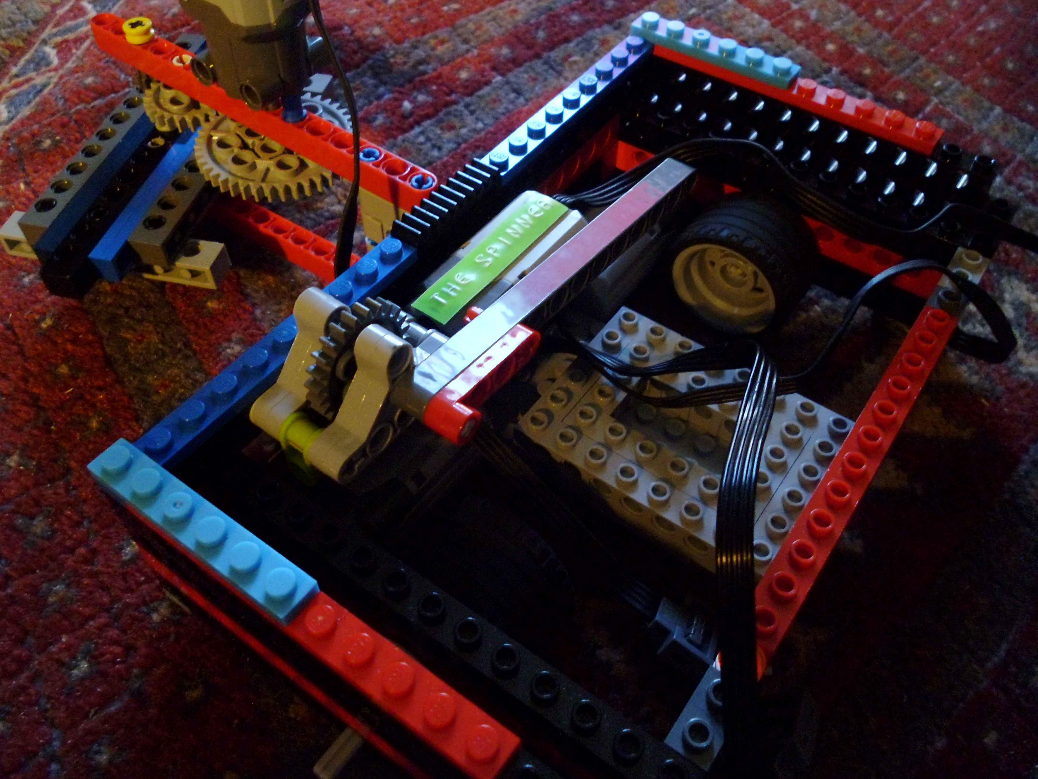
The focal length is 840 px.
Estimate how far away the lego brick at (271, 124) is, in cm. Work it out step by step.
Opposite edges: (91, 25), (426, 195)
Physical size ≈ 9.9 cm
Apparent size = √((426 - 91)² + (195 - 25)²) = 376 px
Distance = focal length · physical size / apparent size = 840 · 9.9 / 376 = 22.1 cm
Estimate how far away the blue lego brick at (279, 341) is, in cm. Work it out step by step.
Opposite edges: (150, 458), (410, 245)
Physical size ≈ 6.8 cm
Apparent size = √((410 - 150)² + (458 - 245)²) = 336 px
Distance = focal length · physical size / apparent size = 840 · 6.8 / 336 = 17.0 cm
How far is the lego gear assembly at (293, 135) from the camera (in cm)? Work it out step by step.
Opposite edges: (91, 27), (424, 196)
Physical size ≈ 9.8 cm
Apparent size = √((424 - 91)² + (196 - 27)²) = 373 px
Distance = focal length · physical size / apparent size = 840 · 9.8 / 373 = 22.1 cm
